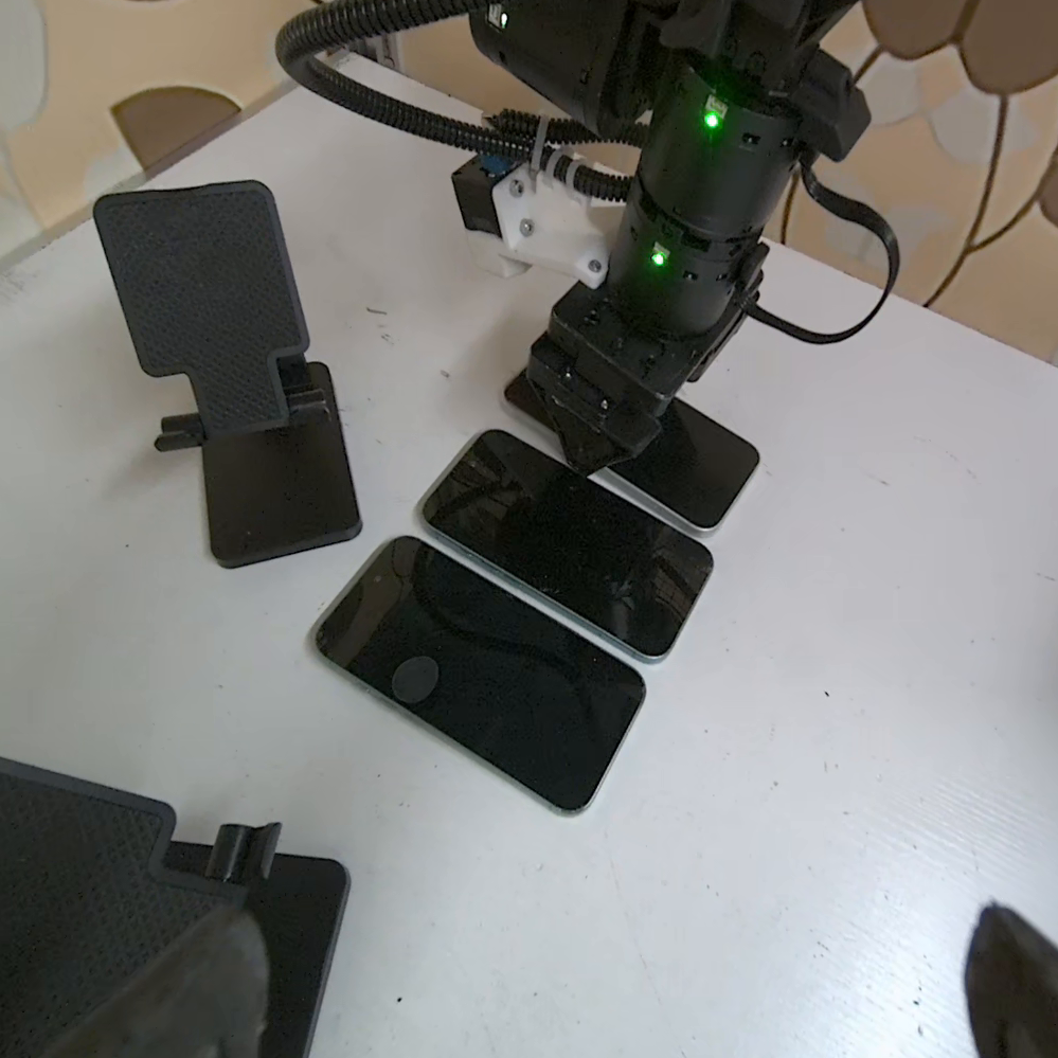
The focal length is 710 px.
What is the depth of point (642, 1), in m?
0.23
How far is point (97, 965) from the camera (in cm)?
19.4
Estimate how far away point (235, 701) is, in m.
0.32
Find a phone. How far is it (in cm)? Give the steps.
Location: (532, 697)
Endpoints: (354, 584), (616, 750)
Size in pixels = sqrt((616 - 354)^2 + (750 - 584)^2) = 310 px
True size ≈ 14.5 cm
Distance from the camera = focal length * true size / size in pixels = 710 * 14.5 / 310 = 33.2 cm
